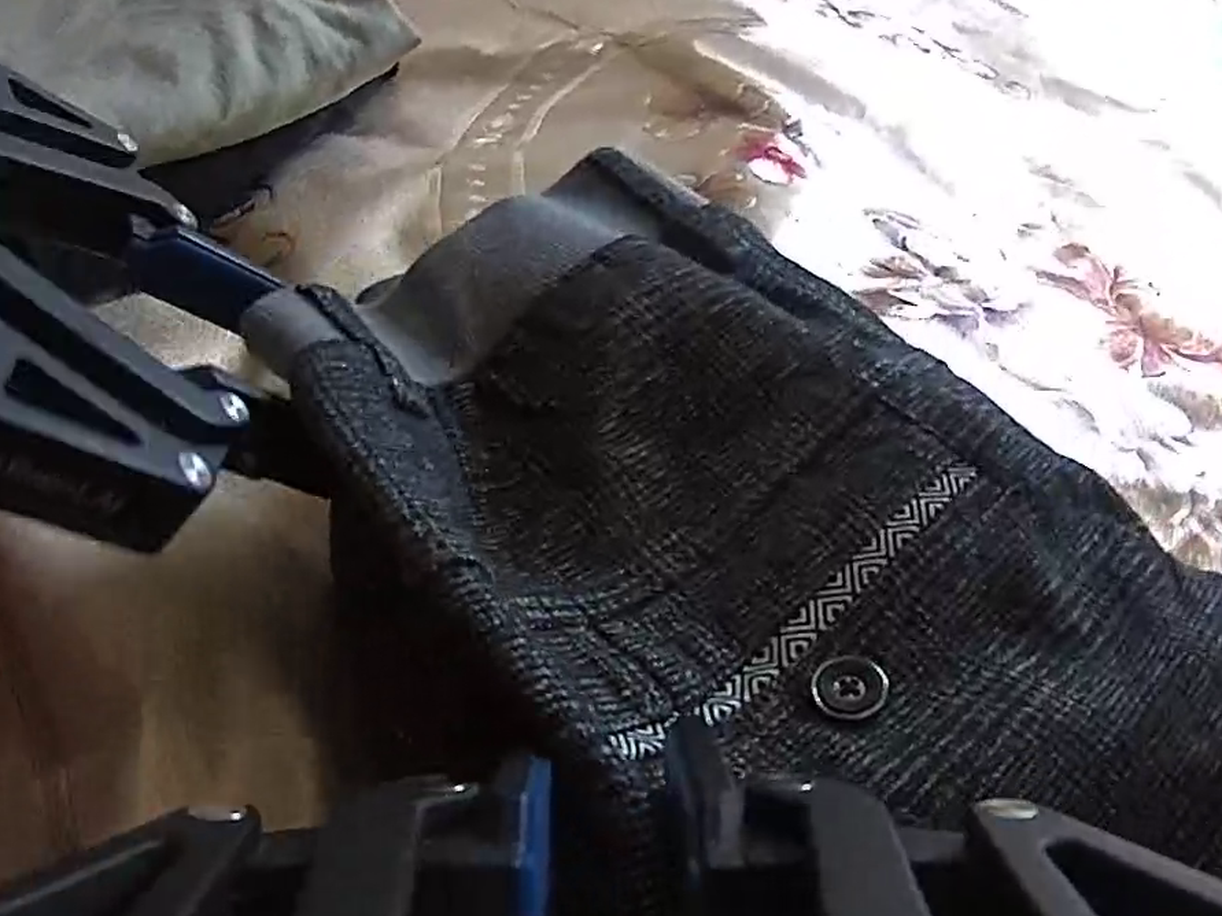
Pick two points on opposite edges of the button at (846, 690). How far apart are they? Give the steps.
True size ~ 1.6 cm
Edges: (804, 690), (889, 690)
Apparent size = 889 - 804 = 85 px
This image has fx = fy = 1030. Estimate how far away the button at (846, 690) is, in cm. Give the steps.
Depth = focal length * true size / apparent size = 1030 * 1.6 / 85 = 19.4 cm
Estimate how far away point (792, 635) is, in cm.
19.0
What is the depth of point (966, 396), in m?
0.23
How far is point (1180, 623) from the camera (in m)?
0.18
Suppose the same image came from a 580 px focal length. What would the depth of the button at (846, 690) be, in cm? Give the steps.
Depth = focal length * true size / apparent size = 580 * 1.6 / 85 = 10.9 cm
